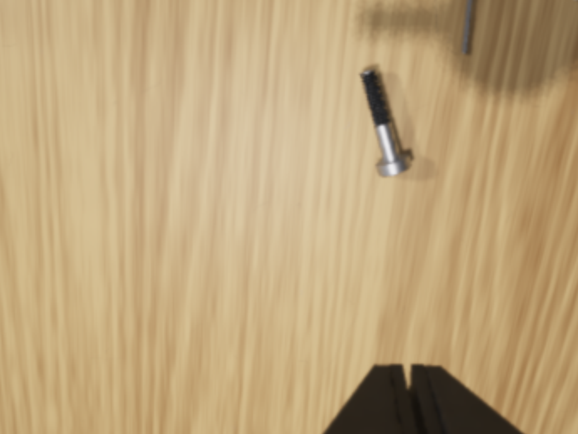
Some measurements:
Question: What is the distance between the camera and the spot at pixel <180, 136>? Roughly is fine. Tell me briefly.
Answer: Depth: 33 cm.

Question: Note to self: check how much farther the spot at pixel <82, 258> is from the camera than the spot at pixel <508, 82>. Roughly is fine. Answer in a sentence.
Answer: I'd say 6 cm.

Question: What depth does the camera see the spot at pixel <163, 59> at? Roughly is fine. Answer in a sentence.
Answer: It's roughly 32 cm from the lens.

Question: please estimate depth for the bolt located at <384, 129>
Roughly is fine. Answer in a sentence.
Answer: It's roughly 30 cm from the lens.

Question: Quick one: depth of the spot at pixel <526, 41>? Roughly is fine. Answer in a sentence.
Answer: Its depth is about 30 cm.

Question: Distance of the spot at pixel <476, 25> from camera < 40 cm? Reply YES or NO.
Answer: YES

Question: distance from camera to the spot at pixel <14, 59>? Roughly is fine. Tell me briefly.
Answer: Roughly 33 cm from the viewpoint.

